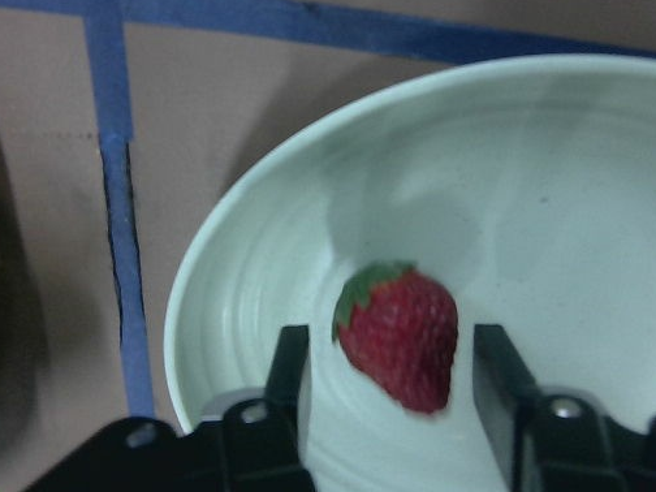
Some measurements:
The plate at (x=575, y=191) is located 62 millimetres from the end effector's fingertips.
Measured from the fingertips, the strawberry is 18 millimetres away.
